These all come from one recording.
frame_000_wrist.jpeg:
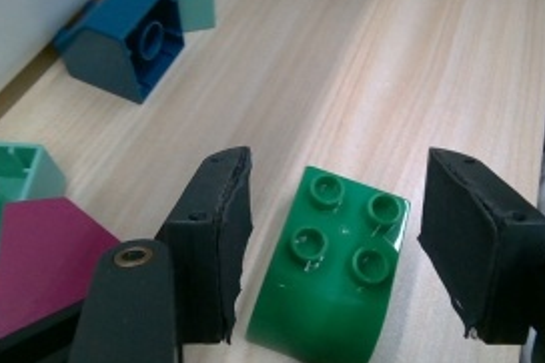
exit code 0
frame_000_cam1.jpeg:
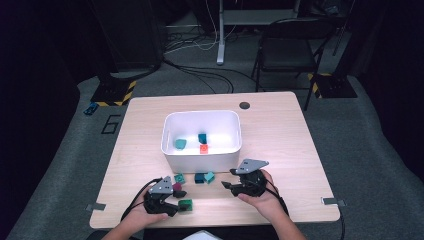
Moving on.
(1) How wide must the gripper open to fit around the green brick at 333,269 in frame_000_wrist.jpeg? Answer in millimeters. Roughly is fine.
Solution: 31
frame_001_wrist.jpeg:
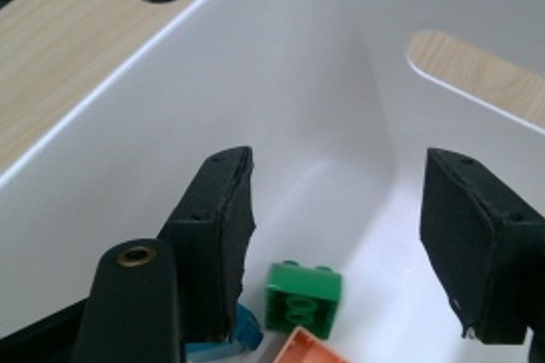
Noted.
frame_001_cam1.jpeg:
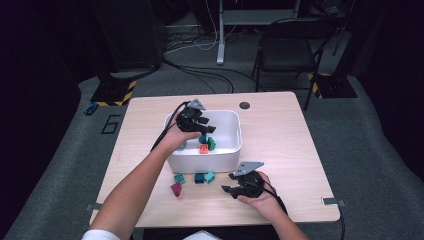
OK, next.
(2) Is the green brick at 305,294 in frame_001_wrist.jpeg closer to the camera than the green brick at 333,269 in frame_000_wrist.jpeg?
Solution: No.
